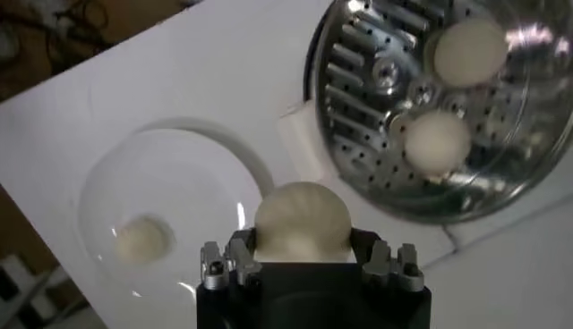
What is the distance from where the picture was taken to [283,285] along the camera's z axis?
0.488 ft

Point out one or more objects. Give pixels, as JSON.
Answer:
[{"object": "baozi", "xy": [303, 220]}]

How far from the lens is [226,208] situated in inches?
20.49

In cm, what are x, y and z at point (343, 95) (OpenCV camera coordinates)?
(6.6, -8.7, 36.1)

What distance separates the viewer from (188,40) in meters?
0.47

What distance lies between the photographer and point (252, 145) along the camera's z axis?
50.9cm

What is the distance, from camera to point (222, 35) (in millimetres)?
473

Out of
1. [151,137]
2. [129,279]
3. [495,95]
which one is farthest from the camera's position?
[129,279]

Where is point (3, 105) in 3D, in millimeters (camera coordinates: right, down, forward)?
(-459, -97, 467)

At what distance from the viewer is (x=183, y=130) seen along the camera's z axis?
496 mm

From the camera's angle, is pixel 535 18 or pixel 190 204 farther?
pixel 190 204

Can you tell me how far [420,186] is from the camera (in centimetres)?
38.8

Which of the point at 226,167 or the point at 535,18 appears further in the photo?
the point at 226,167

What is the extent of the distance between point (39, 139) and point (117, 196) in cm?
15.3

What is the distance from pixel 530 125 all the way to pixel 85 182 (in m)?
0.66

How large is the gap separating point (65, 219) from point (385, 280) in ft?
1.88

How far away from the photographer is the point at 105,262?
525mm
